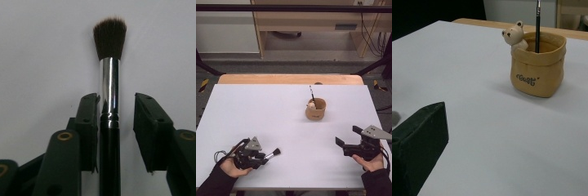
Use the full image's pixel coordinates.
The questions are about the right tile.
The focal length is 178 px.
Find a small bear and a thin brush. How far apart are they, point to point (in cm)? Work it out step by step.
Small bear: at (513, 34), depth ~ 23.1 cm
Thin brush: at (537, 24), depth ~ 26.8 cm
Difference in the image plane ~ 4.7 cm
Depth difference = 26.8 - 23.1 = 3.7 cm
Distance = sqrt(difference in the image plane**2 + depth difference**2) = sqrt(4.7**2 + 3.7**2) = 6.0 cm
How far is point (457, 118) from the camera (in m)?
0.26
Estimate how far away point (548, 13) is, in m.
1.45
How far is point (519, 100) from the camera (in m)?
0.28
